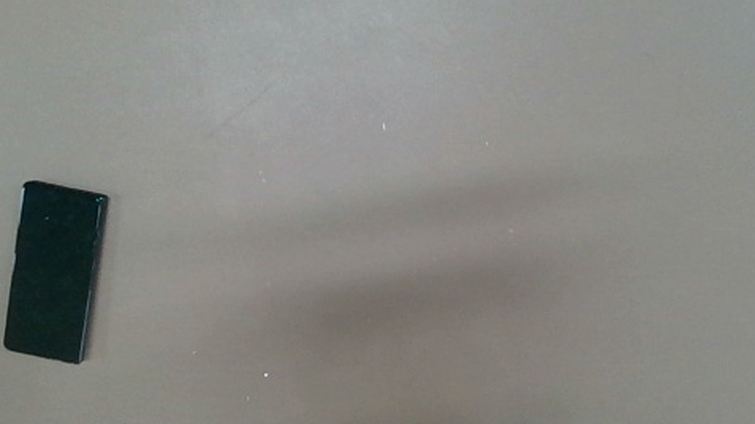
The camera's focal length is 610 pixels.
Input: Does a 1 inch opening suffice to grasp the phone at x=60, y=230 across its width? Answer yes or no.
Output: No.
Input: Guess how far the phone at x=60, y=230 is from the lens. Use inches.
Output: Approximately 20.8 inches.
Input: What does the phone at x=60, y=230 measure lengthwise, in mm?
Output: Approximately 158 millimeters.
